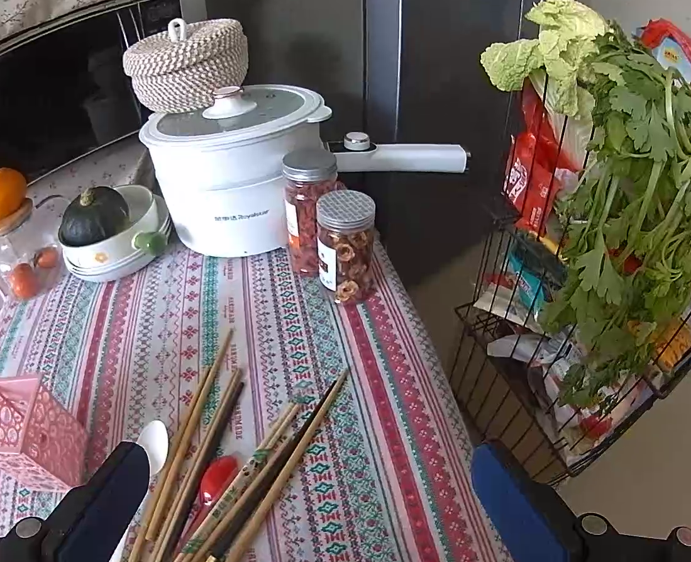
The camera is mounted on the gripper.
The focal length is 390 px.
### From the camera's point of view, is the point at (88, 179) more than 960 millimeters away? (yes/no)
No.

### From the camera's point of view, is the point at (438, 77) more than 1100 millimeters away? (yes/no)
No.

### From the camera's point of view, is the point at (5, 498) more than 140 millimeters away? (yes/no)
Yes.

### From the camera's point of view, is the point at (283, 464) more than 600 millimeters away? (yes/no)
No.

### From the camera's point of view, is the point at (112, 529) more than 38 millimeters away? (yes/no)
Yes.

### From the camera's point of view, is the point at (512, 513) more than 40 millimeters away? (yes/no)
Yes.

